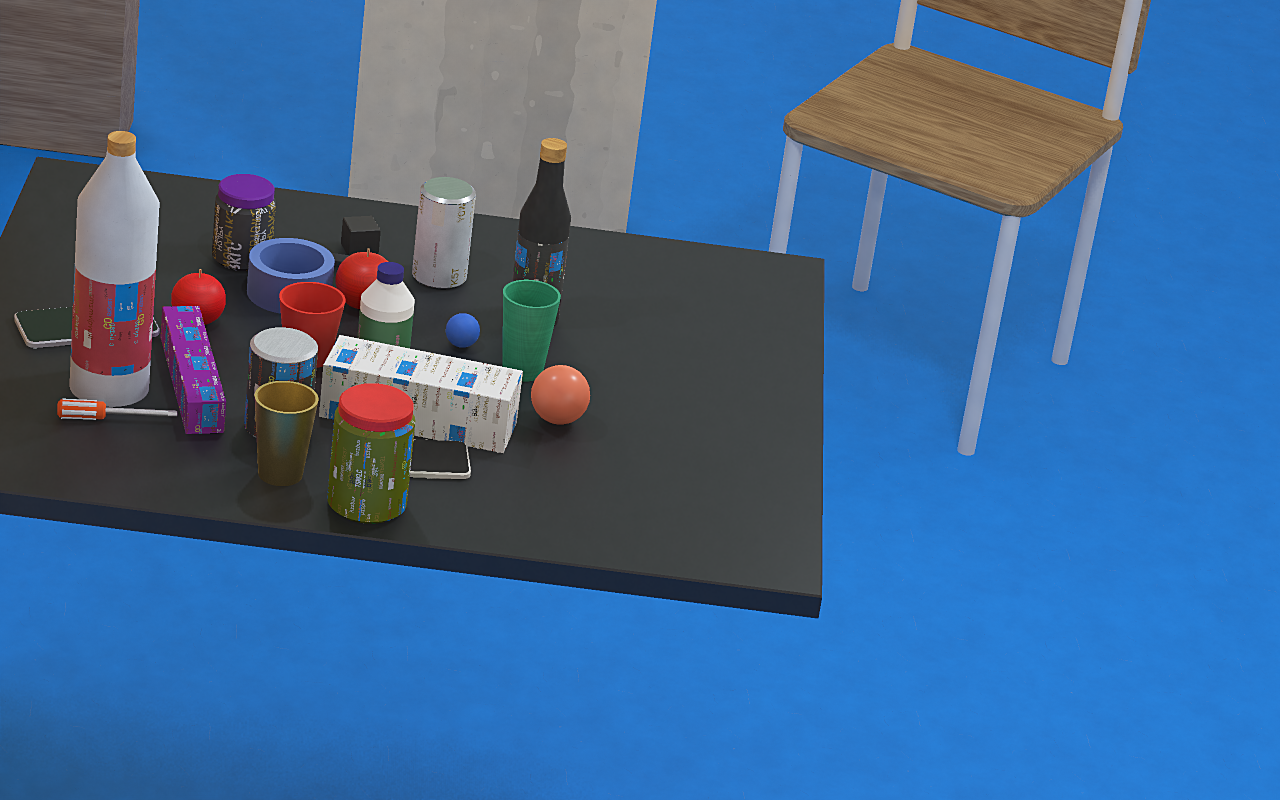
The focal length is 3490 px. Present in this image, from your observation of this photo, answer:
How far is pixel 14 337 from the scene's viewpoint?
396.6cm

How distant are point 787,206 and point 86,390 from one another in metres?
1.942

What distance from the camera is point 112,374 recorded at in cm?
384.1

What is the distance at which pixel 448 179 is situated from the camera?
4.166m

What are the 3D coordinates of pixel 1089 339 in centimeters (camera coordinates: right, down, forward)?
(77.0, -10.4, 598.2)

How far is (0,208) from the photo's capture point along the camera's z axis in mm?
5918

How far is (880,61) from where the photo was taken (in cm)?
575.1

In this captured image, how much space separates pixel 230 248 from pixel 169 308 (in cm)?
18.6

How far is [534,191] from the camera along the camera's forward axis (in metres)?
4.058

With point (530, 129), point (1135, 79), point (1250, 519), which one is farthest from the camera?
point (1135, 79)

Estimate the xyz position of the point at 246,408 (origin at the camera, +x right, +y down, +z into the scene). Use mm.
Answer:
(-432, 9, 3838)

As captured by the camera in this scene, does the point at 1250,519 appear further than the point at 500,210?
No

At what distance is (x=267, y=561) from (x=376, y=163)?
105.9cm

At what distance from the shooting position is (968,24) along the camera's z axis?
7.080 m

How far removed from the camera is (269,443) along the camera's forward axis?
3.733 meters

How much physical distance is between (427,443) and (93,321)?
38.8 cm

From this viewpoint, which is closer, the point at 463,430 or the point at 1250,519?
the point at 463,430
